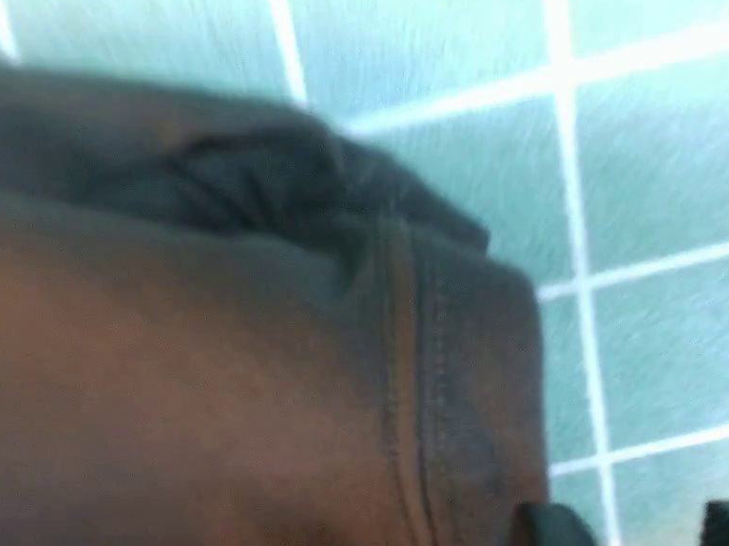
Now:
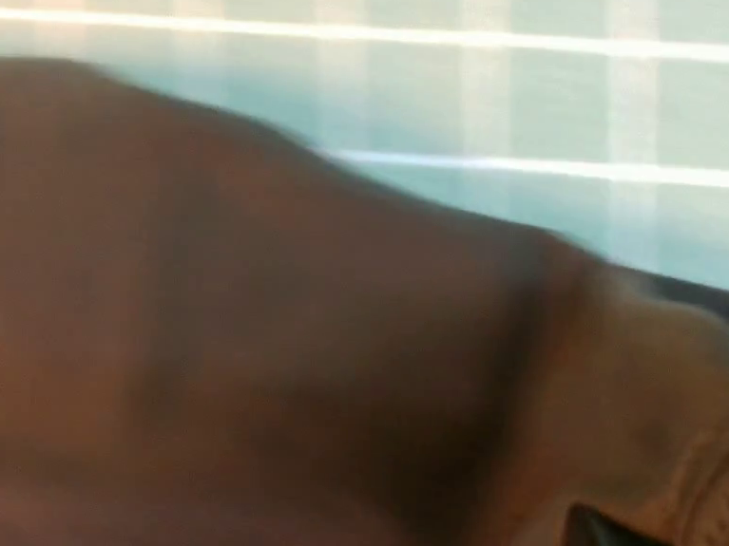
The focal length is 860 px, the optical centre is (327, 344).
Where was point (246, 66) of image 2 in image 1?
out of view
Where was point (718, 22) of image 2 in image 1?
out of view
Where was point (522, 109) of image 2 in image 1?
out of view
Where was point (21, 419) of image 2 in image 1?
out of view
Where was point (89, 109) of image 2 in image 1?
out of view
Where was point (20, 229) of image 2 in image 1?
out of view
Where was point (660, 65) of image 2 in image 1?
out of view
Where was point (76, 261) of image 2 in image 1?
out of view
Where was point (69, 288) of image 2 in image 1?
out of view
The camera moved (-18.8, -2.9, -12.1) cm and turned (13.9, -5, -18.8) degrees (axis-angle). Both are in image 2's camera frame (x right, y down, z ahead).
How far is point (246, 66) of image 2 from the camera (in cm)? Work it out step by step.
Match in image 1: out of view, so can't triangulate
Estimated depth ≈ 29.7 cm
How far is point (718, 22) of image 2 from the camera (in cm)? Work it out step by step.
Match in image 1: out of view, so can't triangulate
Estimated depth ≈ 28.6 cm
